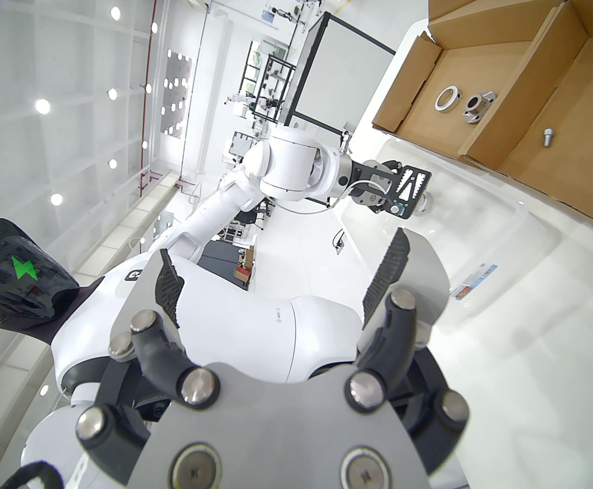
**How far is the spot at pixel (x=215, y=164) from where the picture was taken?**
Close to 6.99 metres.

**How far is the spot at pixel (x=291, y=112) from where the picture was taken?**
Close to 0.98 metres.

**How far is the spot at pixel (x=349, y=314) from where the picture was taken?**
Close to 0.56 metres.

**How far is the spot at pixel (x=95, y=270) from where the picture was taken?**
Close to 5.43 metres.

